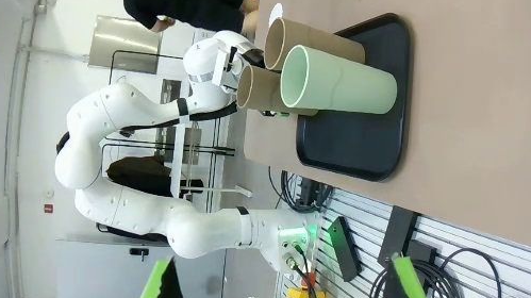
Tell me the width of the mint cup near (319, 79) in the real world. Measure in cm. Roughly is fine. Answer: 7 centimetres
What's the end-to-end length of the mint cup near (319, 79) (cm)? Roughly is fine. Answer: 17 centimetres
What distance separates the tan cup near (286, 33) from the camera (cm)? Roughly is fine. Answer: 56 centimetres
